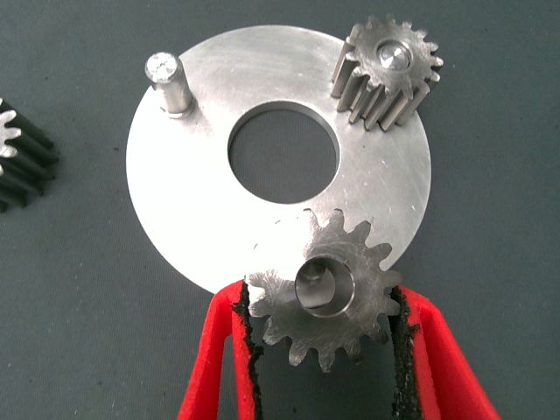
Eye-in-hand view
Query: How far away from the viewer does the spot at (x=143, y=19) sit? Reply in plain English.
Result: The camera sees the spot at (x=143, y=19) at a depth of 167 millimetres.
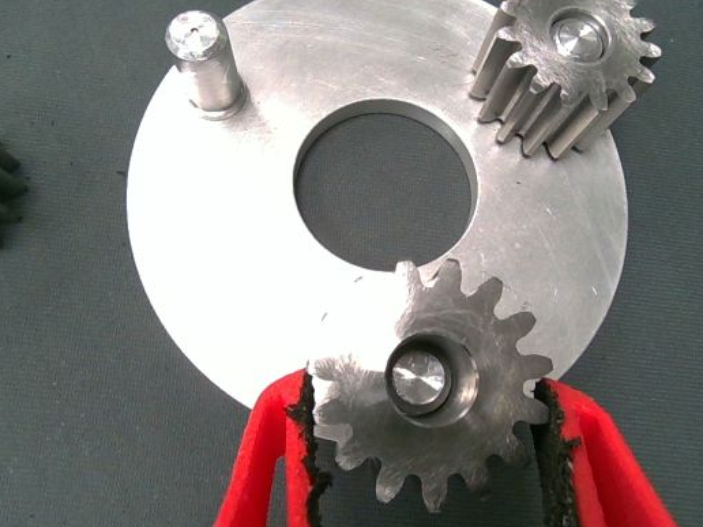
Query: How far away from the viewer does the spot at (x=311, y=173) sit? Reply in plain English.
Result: The camera sees the spot at (x=311, y=173) at a depth of 149 millimetres.
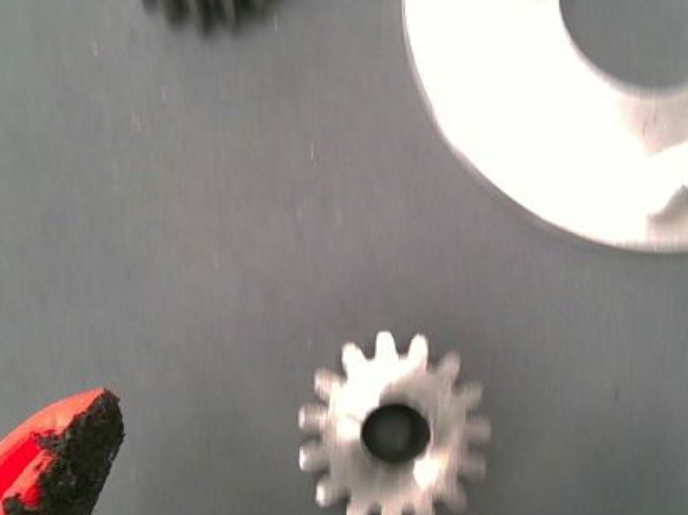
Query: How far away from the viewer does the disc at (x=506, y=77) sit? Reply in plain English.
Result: The camera sees the disc at (x=506, y=77) at a depth of 169 millimetres.
